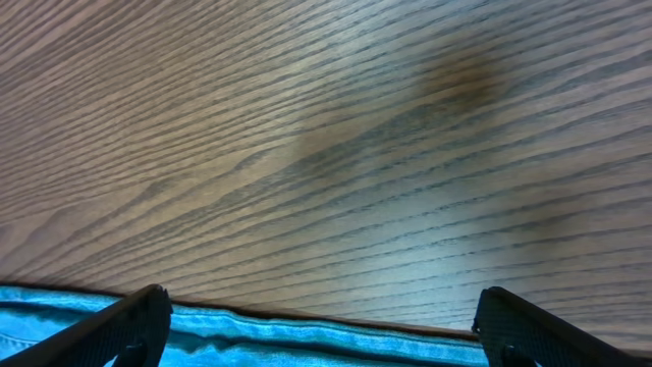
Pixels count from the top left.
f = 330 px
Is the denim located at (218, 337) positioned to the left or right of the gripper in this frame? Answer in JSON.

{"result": "left"}

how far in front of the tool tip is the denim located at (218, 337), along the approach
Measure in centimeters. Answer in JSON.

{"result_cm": 9}

